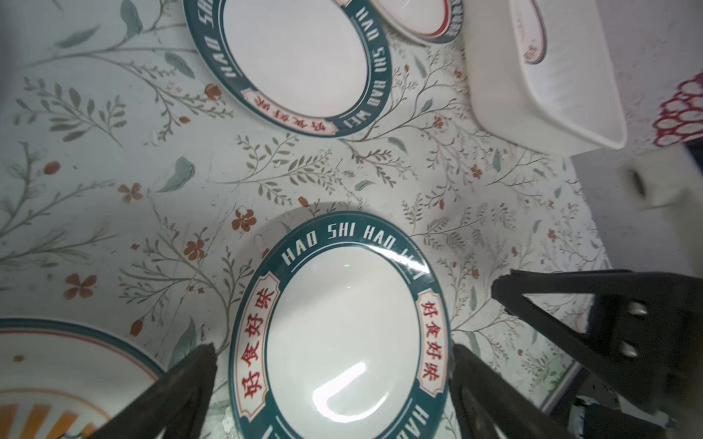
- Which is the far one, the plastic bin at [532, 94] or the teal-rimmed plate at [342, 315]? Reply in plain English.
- That would be the plastic bin.
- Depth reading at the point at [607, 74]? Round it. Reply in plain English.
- The camera is 37 cm from the point at [607, 74].
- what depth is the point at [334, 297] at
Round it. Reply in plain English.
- 20 cm or so.
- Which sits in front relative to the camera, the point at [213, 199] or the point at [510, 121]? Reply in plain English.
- Pretty sure it's the point at [213, 199].
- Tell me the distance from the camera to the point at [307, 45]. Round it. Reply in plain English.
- Somewhere near 22 cm.
